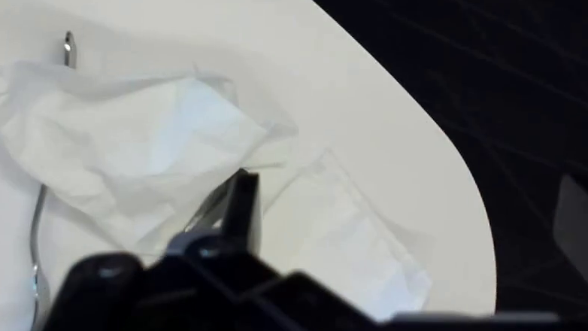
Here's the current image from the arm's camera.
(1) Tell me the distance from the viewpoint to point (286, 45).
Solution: 0.363 m
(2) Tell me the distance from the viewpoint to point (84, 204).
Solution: 0.296 m
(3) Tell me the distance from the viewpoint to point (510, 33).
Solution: 1.476 m
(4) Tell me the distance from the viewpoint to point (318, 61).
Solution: 0.371 m
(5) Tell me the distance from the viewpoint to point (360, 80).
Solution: 0.383 m
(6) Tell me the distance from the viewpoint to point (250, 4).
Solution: 0.354 m
